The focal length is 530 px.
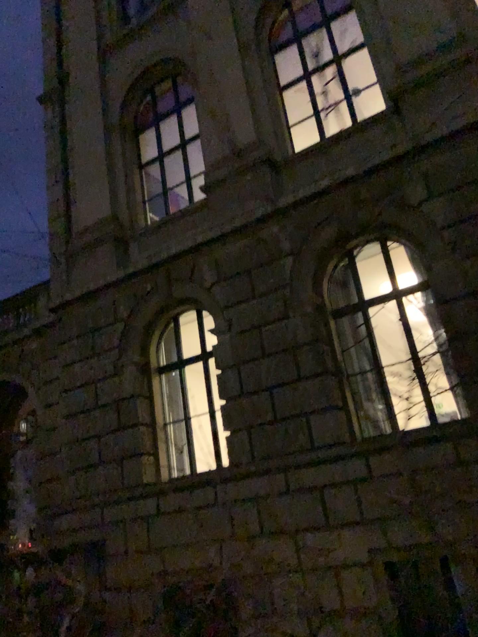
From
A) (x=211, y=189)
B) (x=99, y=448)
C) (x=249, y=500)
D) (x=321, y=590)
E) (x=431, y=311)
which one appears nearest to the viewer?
(x=211, y=189)

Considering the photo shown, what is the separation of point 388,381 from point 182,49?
124 centimetres

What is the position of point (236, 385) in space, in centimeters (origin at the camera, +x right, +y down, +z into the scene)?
(0, 16, 113)

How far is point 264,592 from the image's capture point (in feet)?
3.28

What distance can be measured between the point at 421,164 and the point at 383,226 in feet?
0.36

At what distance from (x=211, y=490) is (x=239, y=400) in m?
0.26

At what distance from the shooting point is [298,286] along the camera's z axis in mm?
940

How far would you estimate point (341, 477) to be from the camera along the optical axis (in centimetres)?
115

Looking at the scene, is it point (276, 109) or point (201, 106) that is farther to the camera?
point (201, 106)

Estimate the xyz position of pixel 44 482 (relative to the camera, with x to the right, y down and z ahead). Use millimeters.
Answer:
(-475, 421, 1312)

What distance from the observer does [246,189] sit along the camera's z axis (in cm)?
85

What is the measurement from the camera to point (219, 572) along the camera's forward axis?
1.01m

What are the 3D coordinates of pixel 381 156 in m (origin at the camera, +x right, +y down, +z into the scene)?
(0.22, -0.24, 0.82)

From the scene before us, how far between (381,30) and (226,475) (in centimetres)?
92

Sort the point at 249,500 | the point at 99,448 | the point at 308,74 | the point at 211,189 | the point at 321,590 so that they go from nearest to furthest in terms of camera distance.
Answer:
the point at 308,74, the point at 211,189, the point at 99,448, the point at 249,500, the point at 321,590

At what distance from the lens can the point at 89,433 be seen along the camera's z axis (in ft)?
3.45

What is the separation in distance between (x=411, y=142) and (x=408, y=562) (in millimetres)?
1354

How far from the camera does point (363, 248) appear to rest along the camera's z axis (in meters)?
0.81

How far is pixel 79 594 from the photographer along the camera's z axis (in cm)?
120

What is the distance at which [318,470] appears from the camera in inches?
45.6

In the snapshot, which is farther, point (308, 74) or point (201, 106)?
point (201, 106)

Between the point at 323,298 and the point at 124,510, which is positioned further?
the point at 124,510

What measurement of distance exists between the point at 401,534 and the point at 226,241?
109 centimetres
